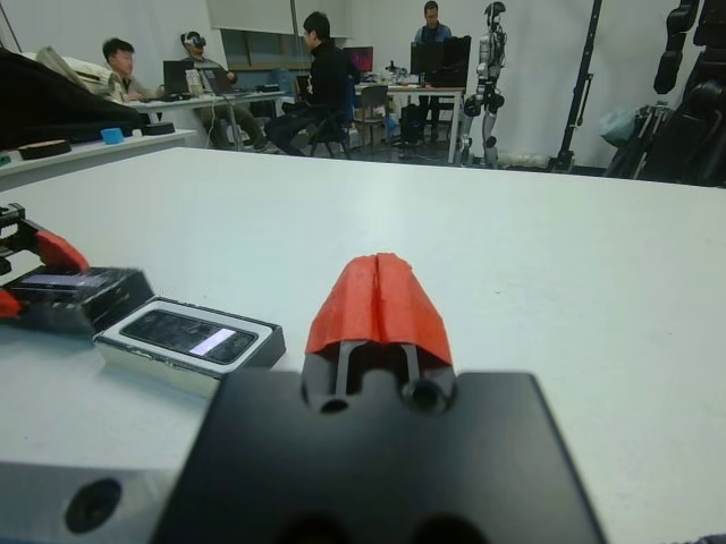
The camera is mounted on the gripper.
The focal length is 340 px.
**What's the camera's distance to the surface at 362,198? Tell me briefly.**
From where the picture was taken, the surface at 362,198 is about 48.6 centimetres away.

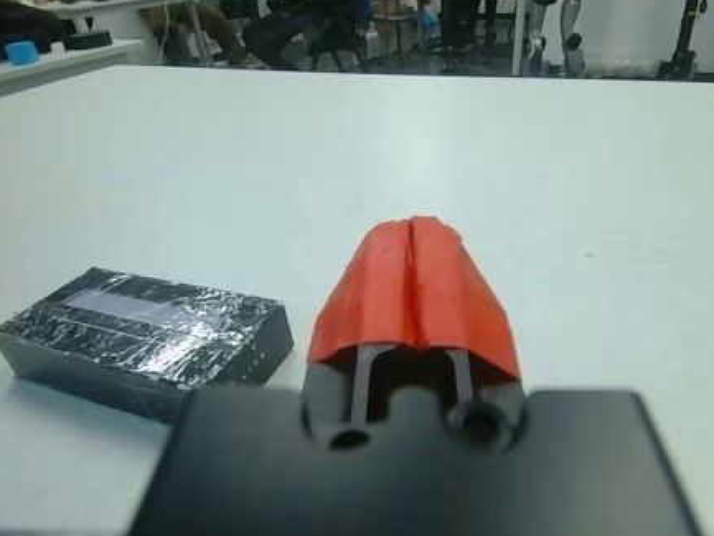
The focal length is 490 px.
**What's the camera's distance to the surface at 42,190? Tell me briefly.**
From where the picture was taken, the surface at 42,190 is about 43.7 centimetres away.

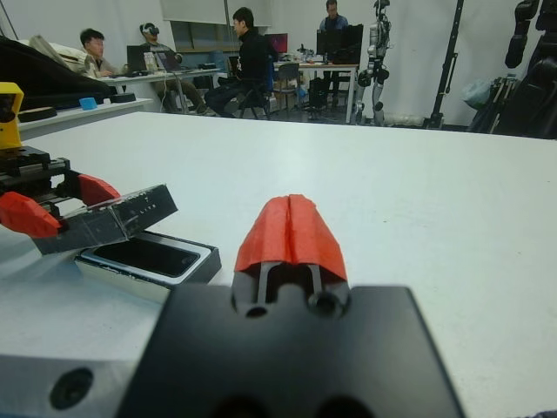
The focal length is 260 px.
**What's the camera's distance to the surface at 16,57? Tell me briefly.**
From where the picture was taken, the surface at 16,57 is about 89.3 centimetres away.

